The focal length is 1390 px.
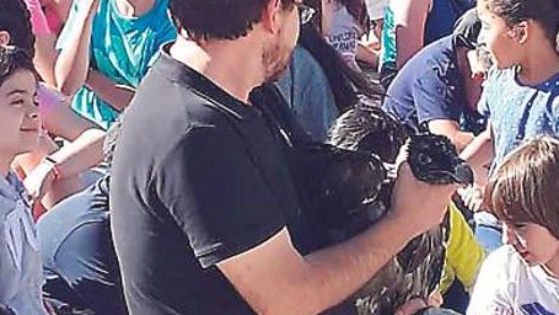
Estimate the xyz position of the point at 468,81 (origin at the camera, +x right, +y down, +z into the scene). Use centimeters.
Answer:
(66, -27, 488)

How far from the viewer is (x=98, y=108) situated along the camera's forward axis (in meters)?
5.33

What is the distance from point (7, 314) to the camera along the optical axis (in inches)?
116

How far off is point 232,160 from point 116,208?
0.30m

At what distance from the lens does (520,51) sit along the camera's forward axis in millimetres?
4223

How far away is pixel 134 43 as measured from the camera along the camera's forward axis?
5.23 m

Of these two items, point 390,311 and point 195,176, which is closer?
point 195,176

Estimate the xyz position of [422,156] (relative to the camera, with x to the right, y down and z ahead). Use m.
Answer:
(0.26, 0.00, 2.57)

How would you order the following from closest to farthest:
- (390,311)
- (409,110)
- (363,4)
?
(390,311), (409,110), (363,4)

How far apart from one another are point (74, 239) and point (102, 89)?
146 centimetres

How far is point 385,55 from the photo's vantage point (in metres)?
6.04

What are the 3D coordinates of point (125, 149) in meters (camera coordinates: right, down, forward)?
(-0.28, -0.01, 2.54)

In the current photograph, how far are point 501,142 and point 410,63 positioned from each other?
76cm

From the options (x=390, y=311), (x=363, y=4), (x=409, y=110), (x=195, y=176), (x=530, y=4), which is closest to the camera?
(x=195, y=176)

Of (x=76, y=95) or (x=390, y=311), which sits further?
(x=76, y=95)

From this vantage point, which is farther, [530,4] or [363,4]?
[363,4]

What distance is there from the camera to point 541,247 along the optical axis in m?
3.31

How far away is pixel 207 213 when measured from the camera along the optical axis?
7.93ft

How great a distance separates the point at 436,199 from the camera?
257 cm

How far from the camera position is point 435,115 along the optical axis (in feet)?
15.9

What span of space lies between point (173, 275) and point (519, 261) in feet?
3.83

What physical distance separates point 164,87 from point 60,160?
2.34m

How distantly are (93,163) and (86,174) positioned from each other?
106 mm
